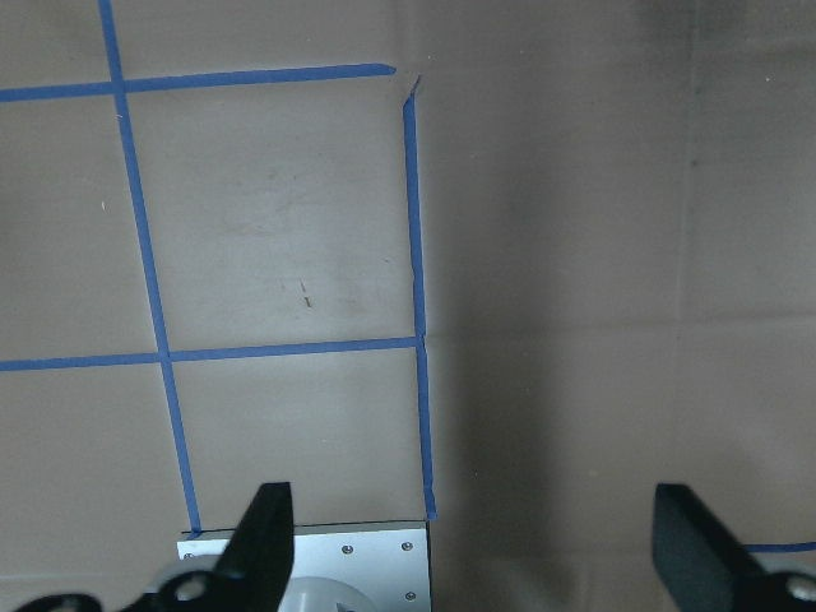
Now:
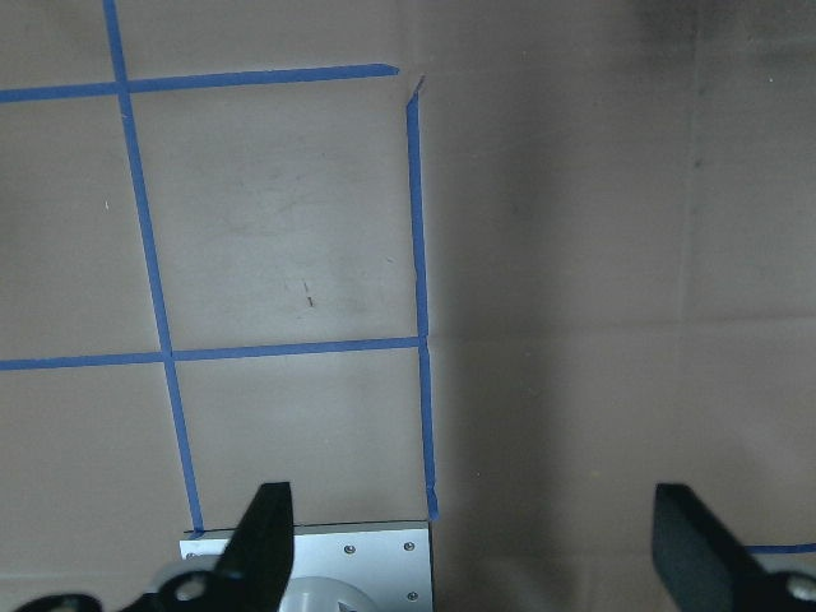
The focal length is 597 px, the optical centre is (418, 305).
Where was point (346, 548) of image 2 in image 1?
[343, 549]
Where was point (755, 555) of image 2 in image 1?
[754, 554]
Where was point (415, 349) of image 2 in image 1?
[412, 350]
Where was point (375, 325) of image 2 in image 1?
[372, 325]
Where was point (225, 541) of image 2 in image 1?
[224, 541]
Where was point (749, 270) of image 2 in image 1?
[746, 270]
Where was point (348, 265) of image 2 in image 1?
[345, 265]
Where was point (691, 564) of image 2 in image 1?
on the gripper
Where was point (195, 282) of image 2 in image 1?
[192, 282]
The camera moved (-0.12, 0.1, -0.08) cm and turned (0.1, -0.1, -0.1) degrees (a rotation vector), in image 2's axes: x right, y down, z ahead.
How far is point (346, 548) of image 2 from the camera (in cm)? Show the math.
In image 1: (343, 549)
Lens distortion: small
Without the rotation = (343, 549) rotated by (-0.1, 0.1, 0.1) degrees = (344, 550)
Parallax in x = 344 - 346 = -2 px, too small to triangulate
Estimated depth: about 59.6 cm
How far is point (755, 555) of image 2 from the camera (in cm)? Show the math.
In image 1: (754, 554)
Lens distortion: small
Without the rotation = (754, 554) rotated by (-0.1, 0.1, 0.1) degrees = (755, 556)
Parallax in y = 556 - 555 = 1 px, too small to triangulate
Estimated depth: about 61.6 cm
